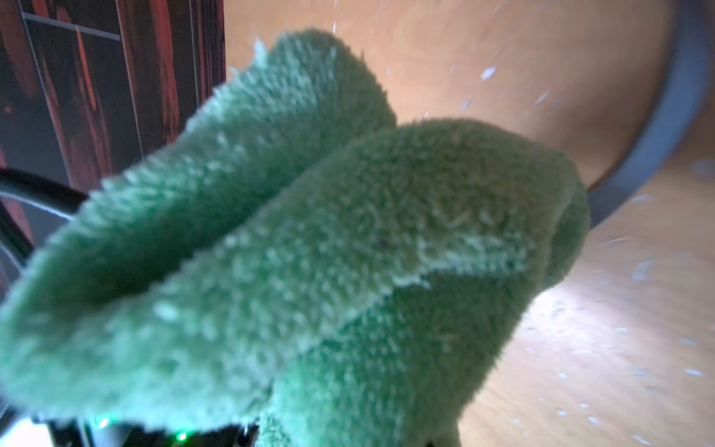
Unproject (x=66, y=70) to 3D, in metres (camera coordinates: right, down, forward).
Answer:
(-0.516, -0.247, 0.438)

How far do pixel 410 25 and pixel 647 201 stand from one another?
0.206 m

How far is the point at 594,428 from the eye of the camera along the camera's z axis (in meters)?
0.167

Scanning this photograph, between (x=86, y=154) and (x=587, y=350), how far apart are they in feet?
2.595

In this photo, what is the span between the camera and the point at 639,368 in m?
0.148

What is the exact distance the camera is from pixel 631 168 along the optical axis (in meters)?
0.138

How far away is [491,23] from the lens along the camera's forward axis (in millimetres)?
176

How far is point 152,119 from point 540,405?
2.506 ft

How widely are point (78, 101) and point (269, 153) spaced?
67.4cm

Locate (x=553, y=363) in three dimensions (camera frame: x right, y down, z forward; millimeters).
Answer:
(138, 94, 178)

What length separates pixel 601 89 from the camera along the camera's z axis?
142mm

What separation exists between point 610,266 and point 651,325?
0.034 meters

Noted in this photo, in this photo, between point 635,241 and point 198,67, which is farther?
point 198,67

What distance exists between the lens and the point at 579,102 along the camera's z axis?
0.149 meters

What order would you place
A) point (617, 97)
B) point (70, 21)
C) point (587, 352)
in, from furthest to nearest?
point (70, 21) > point (587, 352) > point (617, 97)

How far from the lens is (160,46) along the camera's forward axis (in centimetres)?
50.8

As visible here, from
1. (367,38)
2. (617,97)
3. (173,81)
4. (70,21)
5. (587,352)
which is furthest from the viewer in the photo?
(173,81)

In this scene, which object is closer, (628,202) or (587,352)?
(628,202)

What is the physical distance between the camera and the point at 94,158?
1.647 ft

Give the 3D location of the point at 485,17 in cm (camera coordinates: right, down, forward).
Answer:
(8.9, -13.6, 17.8)

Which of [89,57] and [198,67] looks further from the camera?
[198,67]

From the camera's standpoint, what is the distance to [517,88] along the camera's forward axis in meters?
0.170

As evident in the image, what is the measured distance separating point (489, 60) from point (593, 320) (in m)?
0.177
